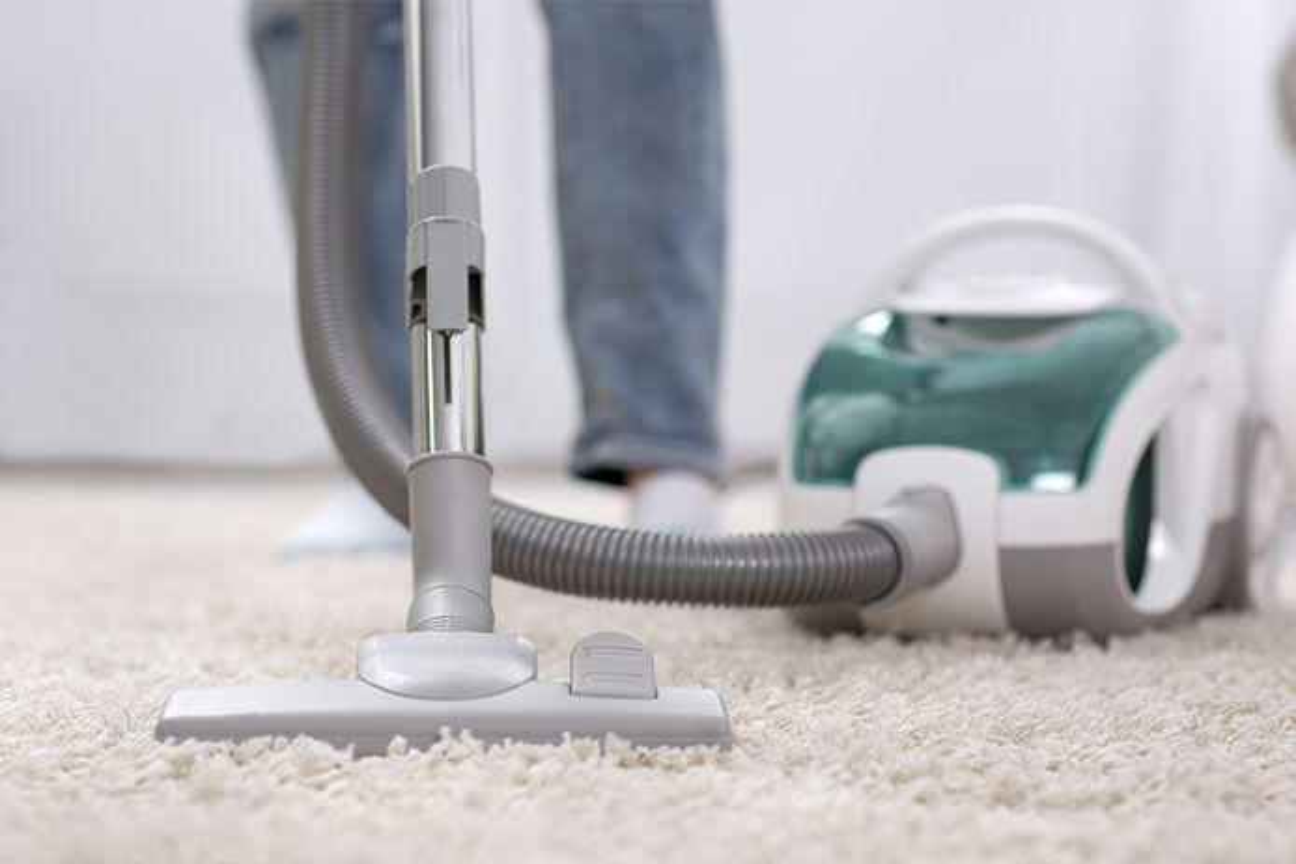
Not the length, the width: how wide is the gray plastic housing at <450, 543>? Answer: ~41 mm
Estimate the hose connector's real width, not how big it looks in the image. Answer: ~64 mm
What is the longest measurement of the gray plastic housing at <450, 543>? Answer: ~89 mm
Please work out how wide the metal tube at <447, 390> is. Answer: ~33 mm
